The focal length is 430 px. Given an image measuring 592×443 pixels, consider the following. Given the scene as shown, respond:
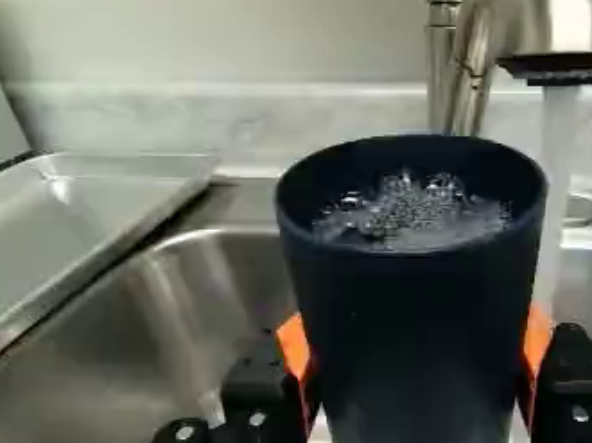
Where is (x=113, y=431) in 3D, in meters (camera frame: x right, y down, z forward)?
(-0.133, 0.160, 0.370)

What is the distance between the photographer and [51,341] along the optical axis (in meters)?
0.338

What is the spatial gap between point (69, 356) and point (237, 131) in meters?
0.272

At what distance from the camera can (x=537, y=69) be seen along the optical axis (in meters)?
0.126

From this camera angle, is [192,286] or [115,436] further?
[192,286]

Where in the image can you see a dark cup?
(415, 325)

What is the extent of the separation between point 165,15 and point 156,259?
0.262 m

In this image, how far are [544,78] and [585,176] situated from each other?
327 mm

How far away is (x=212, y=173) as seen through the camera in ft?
1.604

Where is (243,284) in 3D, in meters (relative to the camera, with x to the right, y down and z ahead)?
(-0.046, 0.059, 0.427)

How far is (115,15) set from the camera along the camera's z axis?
0.521 metres

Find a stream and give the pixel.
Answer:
(558,171)

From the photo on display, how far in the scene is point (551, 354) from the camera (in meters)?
0.116

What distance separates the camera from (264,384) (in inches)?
4.99

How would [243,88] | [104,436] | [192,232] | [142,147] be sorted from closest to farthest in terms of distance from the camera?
[104,436], [192,232], [243,88], [142,147]

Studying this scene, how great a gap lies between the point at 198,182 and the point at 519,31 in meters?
0.381

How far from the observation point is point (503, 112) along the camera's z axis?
0.392m

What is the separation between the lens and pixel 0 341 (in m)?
0.308

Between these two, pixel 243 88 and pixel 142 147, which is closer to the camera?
pixel 243 88
